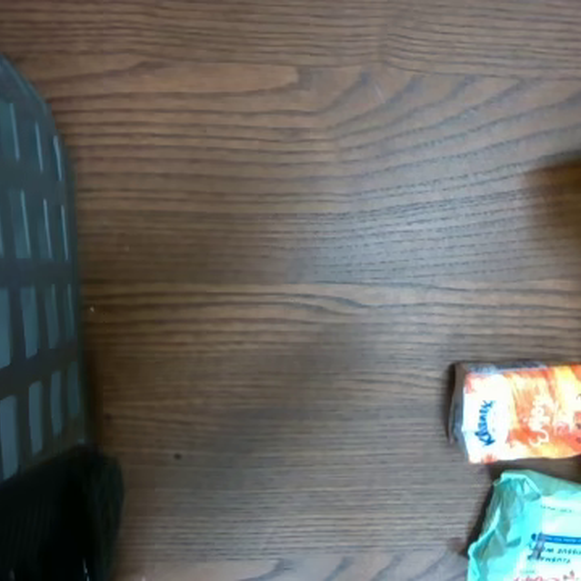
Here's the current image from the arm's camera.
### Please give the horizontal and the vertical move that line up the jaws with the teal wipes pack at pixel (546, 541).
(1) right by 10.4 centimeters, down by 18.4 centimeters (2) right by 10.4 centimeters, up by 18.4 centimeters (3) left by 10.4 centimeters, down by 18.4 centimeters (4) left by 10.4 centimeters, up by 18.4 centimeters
(1) right by 10.4 centimeters, down by 18.4 centimeters

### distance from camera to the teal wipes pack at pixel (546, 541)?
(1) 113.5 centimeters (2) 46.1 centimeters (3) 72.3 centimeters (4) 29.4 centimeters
(4) 29.4 centimeters

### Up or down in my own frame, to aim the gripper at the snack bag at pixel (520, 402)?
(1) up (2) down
(2) down

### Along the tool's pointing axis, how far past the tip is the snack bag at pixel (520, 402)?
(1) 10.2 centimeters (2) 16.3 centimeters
(2) 16.3 centimeters

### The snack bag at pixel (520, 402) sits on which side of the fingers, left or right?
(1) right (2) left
(1) right

